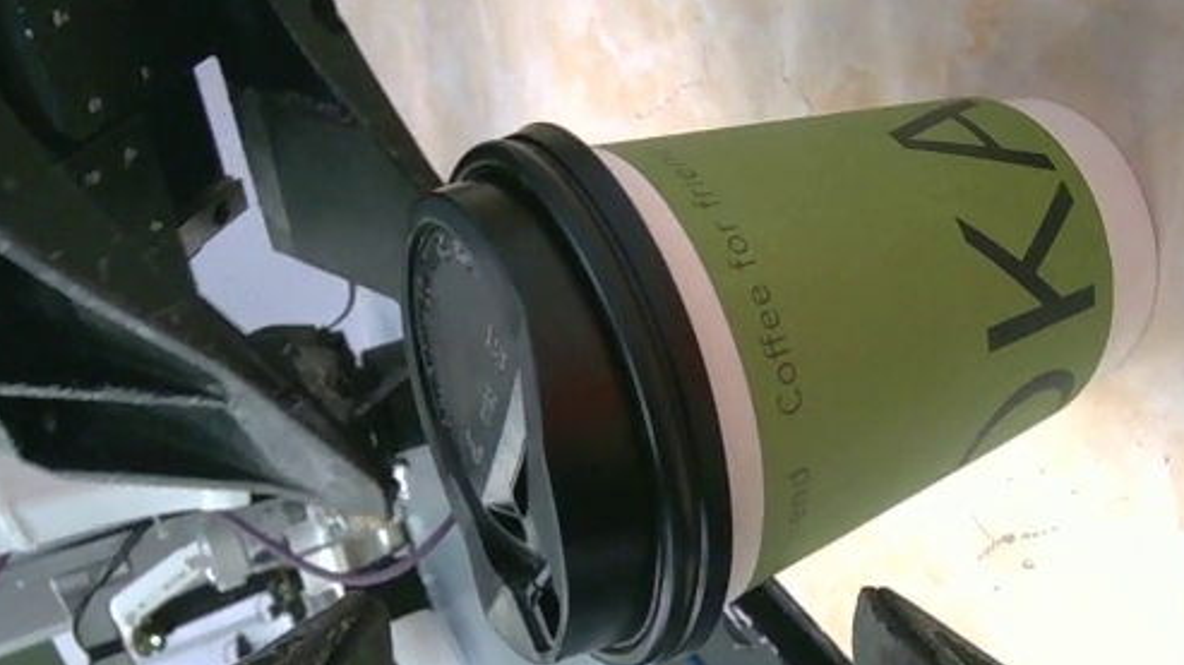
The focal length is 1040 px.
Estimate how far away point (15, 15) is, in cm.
18.1
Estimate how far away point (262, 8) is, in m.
0.209
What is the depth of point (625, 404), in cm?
13.7
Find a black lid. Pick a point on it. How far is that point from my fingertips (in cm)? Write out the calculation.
Where the fingertips would meet: at (621, 609), depth ≈ 14.9 cm
Black lid: at (553, 349), depth ≈ 13.5 cm
Ahead = object depth - fingertip depth = 13.5 - 14.9 = -1.4 cm
Right of the fingertips ≈ -0.8 cm
Down from the fingertips ≈ -3.6 cm
Total distance = sqrt(ahead^2 + right^2 + down^2) = sqrt((-1.4)^2 + (-0.8)^2 + (-3.6)^2) = 3.9 cm
